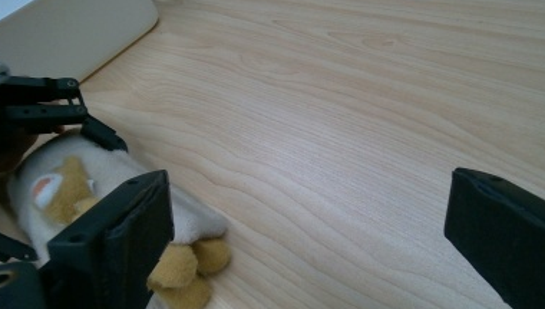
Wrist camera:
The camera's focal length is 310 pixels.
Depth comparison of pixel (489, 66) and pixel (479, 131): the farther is pixel (489, 66).
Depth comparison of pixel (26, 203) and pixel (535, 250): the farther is pixel (26, 203).
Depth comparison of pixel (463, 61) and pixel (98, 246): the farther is pixel (463, 61).
